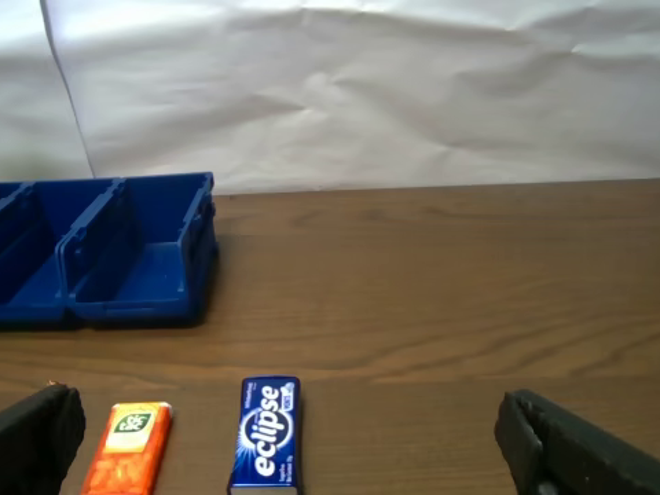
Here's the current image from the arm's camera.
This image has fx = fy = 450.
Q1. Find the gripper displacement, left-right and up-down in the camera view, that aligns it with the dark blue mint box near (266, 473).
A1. 1.6 cm left / 14.6 cm down

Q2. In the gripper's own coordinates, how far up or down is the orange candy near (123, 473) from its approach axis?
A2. 15.4 cm down

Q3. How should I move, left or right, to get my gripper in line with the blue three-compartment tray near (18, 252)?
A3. Left

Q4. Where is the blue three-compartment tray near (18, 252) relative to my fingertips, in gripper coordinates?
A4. 27.8 cm left / 13.7 cm down / 31.2 cm forward

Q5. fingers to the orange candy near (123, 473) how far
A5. 20.2 cm

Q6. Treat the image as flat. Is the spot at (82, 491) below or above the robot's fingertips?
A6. Below

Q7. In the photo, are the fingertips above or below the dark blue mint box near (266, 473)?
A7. Above

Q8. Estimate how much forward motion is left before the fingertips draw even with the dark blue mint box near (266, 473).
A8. 8.3 cm

